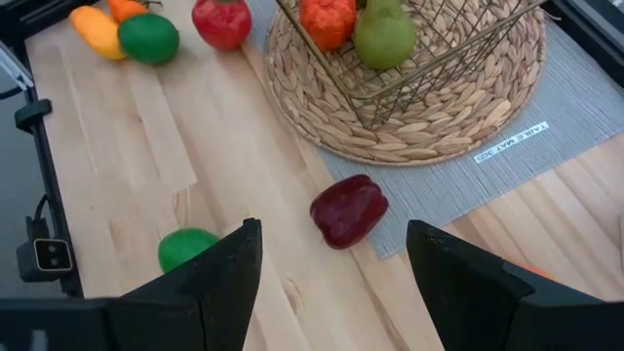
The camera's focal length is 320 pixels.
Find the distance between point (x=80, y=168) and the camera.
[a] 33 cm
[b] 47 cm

[b] 47 cm

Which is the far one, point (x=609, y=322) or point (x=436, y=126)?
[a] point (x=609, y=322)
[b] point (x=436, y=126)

[b] point (x=436, y=126)

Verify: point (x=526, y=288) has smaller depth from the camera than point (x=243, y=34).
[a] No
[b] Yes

[b] Yes

